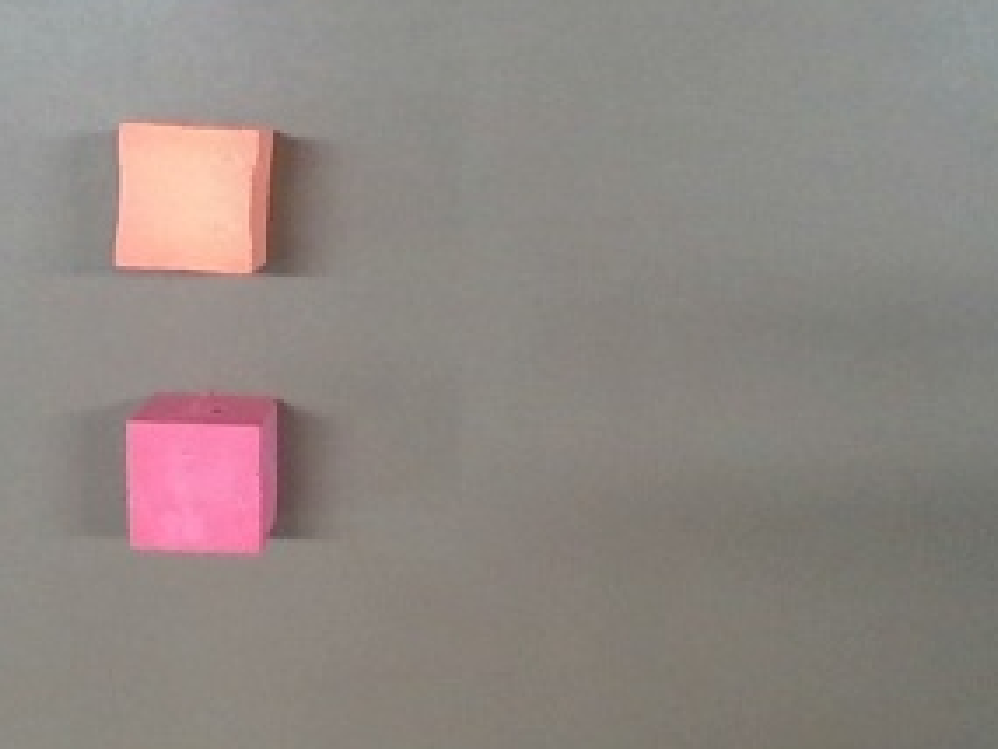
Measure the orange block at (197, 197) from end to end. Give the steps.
True size ~ 6.2 cm
Edges: (121, 195), (268, 200)
Size in the image = sqrt((268 - 121)**2 + (200 - 195)**2) = 147 px
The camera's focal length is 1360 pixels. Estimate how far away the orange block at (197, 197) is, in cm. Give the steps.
Distance = focal length * true size / size in the image = 1360 * 6.2 / 147 = 57.4 cm
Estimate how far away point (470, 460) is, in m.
0.649
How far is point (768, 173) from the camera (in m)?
0.618
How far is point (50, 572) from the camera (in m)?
0.671
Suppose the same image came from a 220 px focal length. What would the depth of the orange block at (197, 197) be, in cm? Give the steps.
Distance = focal length * true size / size in the image = 220 * 6.2 / 147 = 9.3 cm
